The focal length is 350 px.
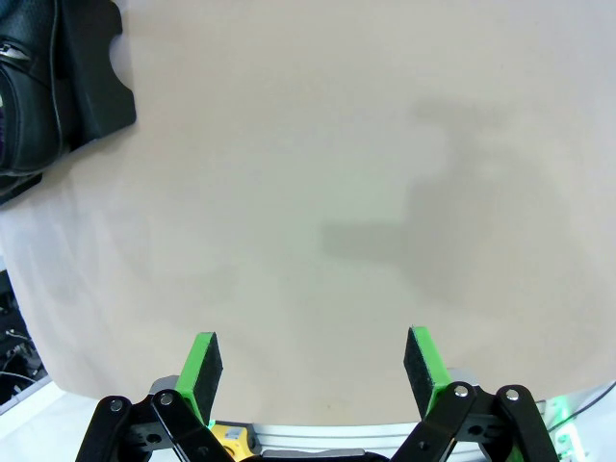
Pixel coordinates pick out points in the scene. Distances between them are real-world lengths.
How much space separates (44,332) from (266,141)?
1.825 feet

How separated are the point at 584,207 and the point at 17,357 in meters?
2.507

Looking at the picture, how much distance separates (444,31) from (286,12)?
0.463 ft

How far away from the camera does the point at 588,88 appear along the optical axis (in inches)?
8.47

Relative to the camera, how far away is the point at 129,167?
1.174 ft

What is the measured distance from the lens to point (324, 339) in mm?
340

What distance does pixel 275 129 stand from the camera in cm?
30.3

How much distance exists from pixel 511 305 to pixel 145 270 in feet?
1.292

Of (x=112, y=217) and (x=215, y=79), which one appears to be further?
(x=112, y=217)

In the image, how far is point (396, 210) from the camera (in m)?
0.292

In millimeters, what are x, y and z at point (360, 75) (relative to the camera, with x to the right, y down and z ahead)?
(45, -136, 272)

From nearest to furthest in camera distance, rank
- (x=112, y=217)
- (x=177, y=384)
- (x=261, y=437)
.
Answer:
1. (x=177, y=384)
2. (x=112, y=217)
3. (x=261, y=437)

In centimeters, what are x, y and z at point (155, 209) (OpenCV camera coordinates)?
(-16.6, -3.1, 36.0)

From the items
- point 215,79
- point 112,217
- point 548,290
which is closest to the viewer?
point 548,290

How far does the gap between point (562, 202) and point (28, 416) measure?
1842 mm

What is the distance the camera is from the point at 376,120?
278 millimetres

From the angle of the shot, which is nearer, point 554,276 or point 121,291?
point 554,276

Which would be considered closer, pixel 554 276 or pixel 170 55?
pixel 554 276

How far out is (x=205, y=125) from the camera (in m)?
0.321

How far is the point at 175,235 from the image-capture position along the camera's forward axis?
360mm

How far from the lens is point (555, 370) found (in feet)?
0.916

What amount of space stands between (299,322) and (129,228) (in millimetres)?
226

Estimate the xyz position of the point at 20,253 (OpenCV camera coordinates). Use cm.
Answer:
(-50.8, 2.9, 47.3)
